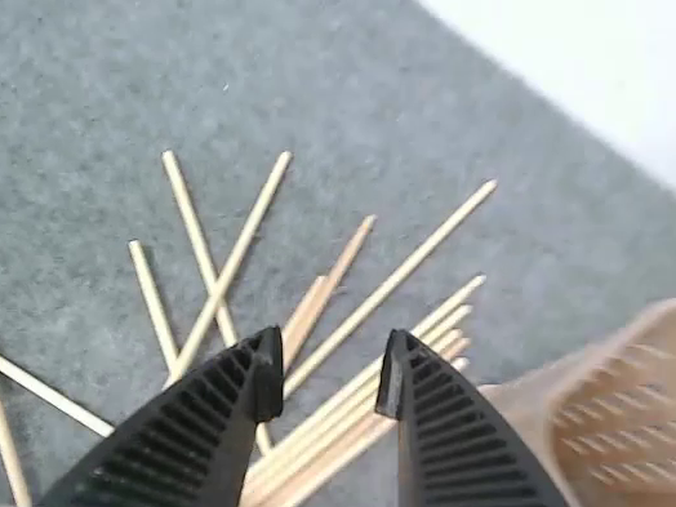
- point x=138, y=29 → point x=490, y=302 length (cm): 27.0
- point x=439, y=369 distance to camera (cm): 11.9
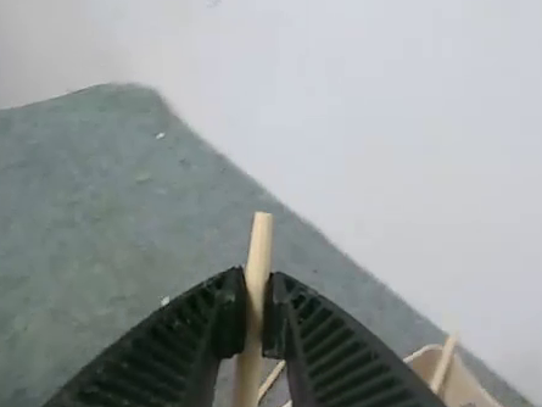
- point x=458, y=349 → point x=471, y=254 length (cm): 10.2
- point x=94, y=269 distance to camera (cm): 51.8
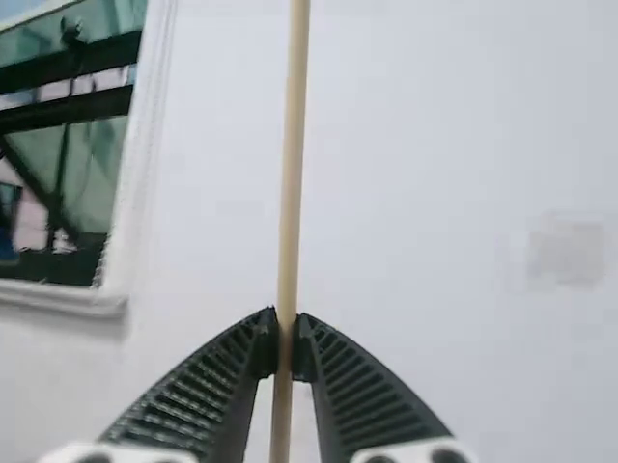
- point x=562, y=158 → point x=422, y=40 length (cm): 19.6
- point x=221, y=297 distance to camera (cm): 53.6
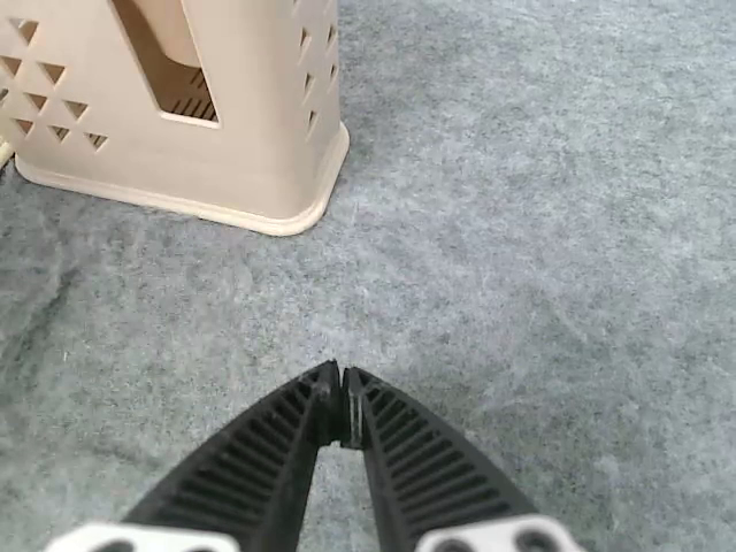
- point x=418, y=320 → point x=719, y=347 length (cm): 11.0
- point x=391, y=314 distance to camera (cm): 19.4
